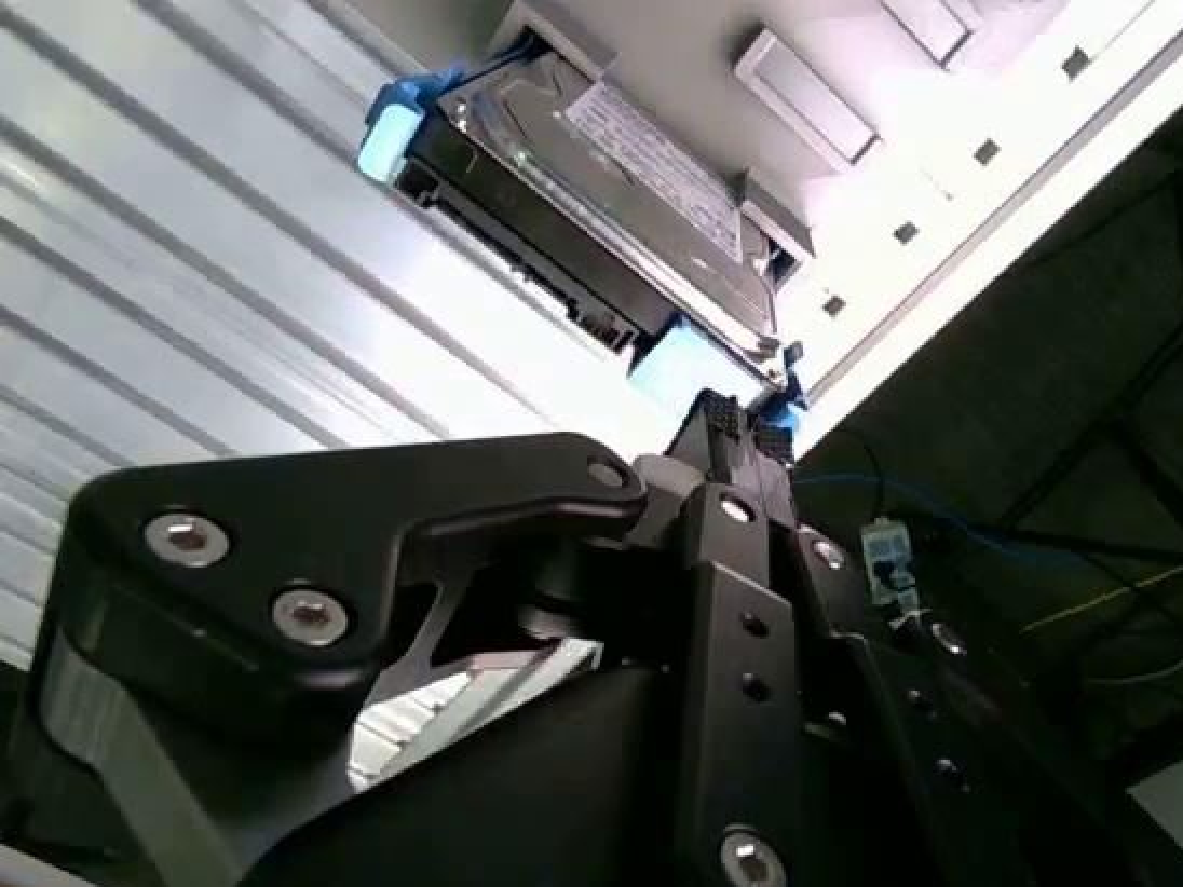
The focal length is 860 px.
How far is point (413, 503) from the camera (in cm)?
8.9
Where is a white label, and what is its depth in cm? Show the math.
Location: (601, 113)
Edges: (581, 96), (738, 228)
Span in pixels = sqrt((738 - 581)**2 + (228 - 96)**2) = 205 px
True span ~ 6.0 cm
Distance = focal length * true span / span in pixels = 860 * 6.0 / 205 = 25.2 cm
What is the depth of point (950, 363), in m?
1.215
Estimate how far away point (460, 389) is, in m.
0.380
